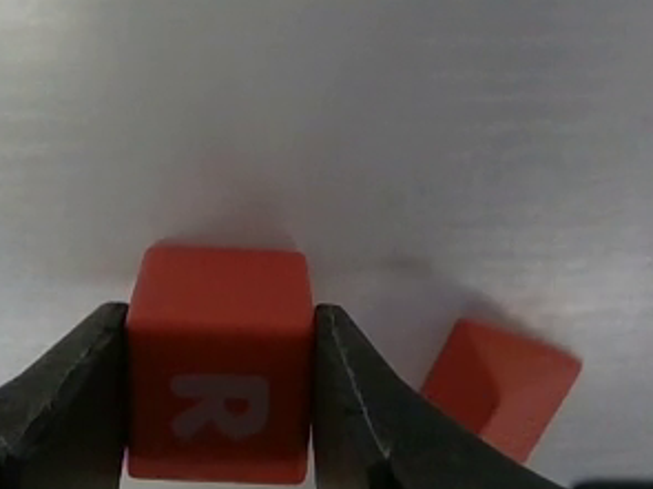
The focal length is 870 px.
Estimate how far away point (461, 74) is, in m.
0.151
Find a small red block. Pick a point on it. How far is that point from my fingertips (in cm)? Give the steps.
Where the fingertips would meet: pixel (220, 326), depth ≈ 14.9 cm
Small red block: pixel (222, 315), depth ≈ 13.3 cm
Ahead = object depth - fingertip depth = 13.3 - 14.9 = -1.6 cm
Right of the fingertips ≈ 0.1 cm
Down from the fingertips ≈ -0.4 cm
Straight-line distance = sqrt(ahead^2 + right^2 + down^2) = sqrt((-1.6)^2 + 0.1^2 + (-0.4)^2) = 1.7 cm
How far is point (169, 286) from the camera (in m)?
0.142
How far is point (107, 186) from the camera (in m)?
0.157
